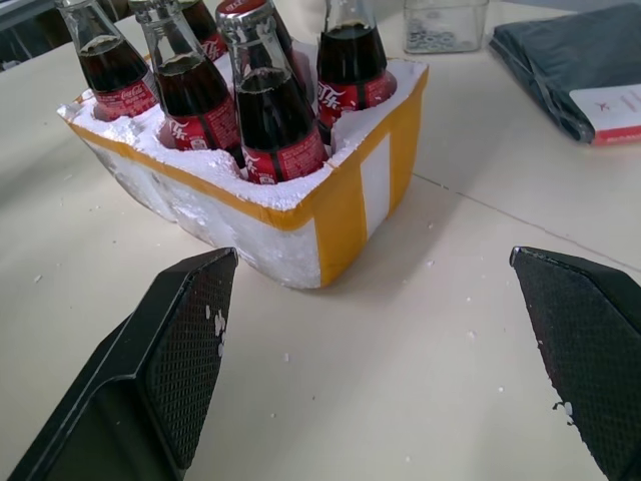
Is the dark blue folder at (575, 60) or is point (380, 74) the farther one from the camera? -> The dark blue folder at (575, 60)
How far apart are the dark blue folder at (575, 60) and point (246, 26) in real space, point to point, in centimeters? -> About 39 cm
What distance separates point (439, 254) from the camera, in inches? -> About 12 in
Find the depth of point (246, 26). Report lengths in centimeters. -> About 19 cm
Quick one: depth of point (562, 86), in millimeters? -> About 384 mm
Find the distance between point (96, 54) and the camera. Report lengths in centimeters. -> About 29 cm
